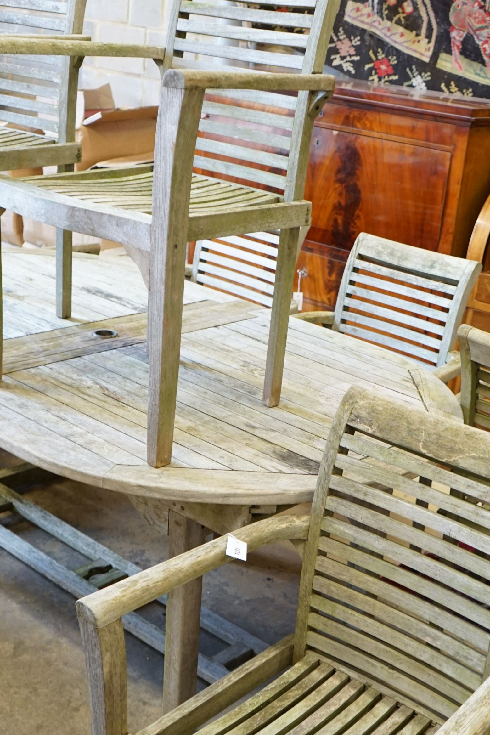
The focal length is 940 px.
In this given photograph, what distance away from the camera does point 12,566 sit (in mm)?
2749

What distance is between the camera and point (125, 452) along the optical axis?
1.91 meters

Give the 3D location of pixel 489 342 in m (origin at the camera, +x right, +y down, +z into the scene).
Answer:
(0.54, -0.05, 2.06)

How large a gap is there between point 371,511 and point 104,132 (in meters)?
2.77

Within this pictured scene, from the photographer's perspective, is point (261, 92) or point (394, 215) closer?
point (261, 92)

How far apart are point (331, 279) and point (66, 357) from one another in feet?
5.40

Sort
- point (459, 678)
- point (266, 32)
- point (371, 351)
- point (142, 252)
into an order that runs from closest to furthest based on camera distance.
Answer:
point (459, 678) → point (142, 252) → point (266, 32) → point (371, 351)

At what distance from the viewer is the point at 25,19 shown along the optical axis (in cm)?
260

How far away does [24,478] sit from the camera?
126 inches

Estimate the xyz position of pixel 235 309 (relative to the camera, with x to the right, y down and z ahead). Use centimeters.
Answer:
(-3, -17, 290)

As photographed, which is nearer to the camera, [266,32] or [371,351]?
[266,32]

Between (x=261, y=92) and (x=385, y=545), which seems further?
(x=261, y=92)

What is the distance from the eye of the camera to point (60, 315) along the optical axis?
2682mm

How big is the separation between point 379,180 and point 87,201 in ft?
6.05

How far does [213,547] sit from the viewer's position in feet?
5.23

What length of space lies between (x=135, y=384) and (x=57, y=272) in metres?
0.51

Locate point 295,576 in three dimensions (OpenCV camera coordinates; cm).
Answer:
(15, 64, 284)

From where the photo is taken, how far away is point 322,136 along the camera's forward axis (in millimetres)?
3700

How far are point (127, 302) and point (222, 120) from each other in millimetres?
1432

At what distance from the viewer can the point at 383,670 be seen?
64.1 inches

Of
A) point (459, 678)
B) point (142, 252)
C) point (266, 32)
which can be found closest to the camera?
point (459, 678)

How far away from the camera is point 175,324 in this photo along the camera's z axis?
1.79 meters

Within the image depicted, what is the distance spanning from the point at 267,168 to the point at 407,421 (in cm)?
330
